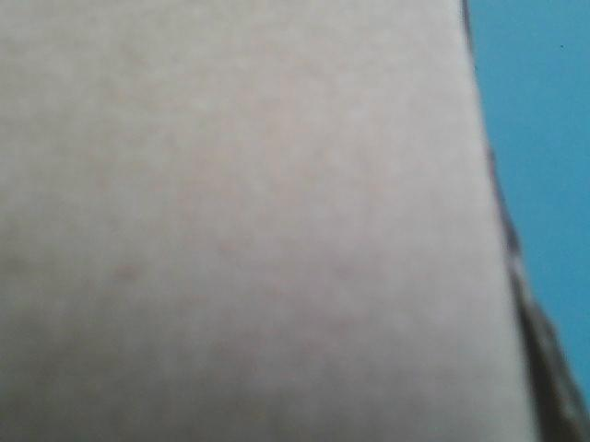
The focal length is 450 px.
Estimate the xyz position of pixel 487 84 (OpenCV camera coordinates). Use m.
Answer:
(0.115, -0.069, 0.274)

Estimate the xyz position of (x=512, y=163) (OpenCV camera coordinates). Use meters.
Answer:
(0.119, -0.020, 0.250)

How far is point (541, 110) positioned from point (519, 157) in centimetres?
3.5

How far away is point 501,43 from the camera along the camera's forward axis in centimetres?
28.7

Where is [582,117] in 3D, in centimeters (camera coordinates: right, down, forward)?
(16.2, -4.6, 25.9)

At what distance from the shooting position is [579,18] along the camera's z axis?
290 mm

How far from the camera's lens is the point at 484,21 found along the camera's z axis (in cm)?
29.6

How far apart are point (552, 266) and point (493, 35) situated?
152mm

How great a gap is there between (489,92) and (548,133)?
40mm

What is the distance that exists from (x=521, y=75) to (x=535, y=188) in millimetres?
77

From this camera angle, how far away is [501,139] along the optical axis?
257mm

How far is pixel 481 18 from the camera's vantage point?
29.7 cm

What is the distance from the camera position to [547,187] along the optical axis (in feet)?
0.795

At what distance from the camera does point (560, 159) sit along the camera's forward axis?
249 mm

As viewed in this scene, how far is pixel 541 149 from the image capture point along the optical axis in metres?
0.252

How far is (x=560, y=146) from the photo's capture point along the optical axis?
0.252 metres
